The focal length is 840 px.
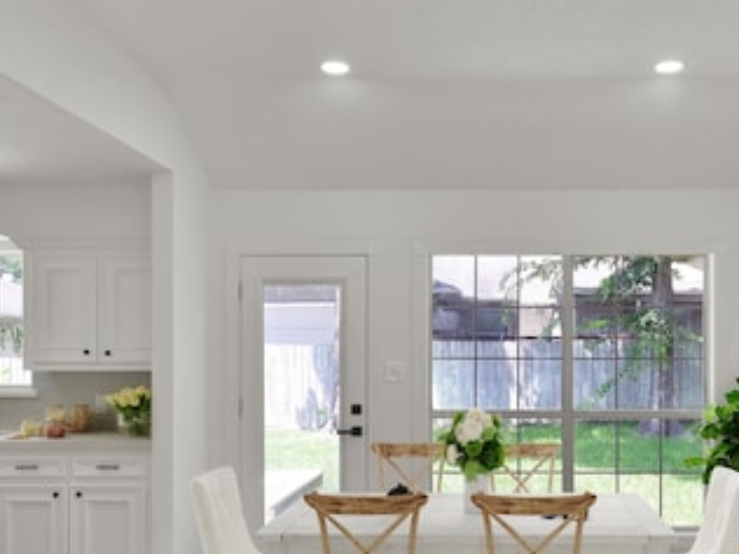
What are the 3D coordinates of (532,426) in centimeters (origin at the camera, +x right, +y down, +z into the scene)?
(107, 98, 535)

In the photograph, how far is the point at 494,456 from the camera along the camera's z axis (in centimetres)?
329

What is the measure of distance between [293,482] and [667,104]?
10.7 ft

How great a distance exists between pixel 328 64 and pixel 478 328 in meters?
1.94

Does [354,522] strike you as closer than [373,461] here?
Yes

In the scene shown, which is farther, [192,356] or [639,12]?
[192,356]

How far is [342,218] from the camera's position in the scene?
5498 mm

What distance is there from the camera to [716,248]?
5.09 metres

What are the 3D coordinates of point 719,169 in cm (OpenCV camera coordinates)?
(215, -67, 499)

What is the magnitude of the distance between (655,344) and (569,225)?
3.18ft

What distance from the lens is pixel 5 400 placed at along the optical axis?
18.4 ft

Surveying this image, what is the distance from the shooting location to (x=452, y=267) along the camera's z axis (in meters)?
5.52

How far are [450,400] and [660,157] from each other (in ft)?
6.64

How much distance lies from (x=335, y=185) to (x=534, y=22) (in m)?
2.01

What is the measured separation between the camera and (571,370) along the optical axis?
5332 mm

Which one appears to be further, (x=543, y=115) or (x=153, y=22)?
(x=543, y=115)

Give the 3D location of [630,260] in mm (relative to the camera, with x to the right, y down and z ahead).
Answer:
(1708, -111, 5347)

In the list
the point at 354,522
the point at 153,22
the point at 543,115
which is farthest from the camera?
the point at 543,115

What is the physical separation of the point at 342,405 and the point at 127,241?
160 centimetres

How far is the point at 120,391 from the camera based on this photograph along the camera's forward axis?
537 centimetres

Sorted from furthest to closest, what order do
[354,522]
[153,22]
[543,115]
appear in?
[543,115], [153,22], [354,522]

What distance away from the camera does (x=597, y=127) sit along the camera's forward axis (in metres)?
4.85

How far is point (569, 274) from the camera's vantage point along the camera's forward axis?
537 centimetres
